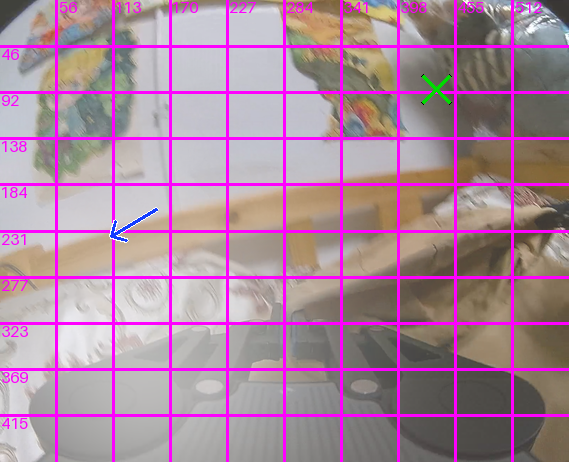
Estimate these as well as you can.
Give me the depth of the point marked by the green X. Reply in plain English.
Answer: About 22.2 inches from the camera.
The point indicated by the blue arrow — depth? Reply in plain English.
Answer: The depth is 14.1 inches.
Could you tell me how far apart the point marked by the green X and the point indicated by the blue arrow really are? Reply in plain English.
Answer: About 33.8 inches apart.
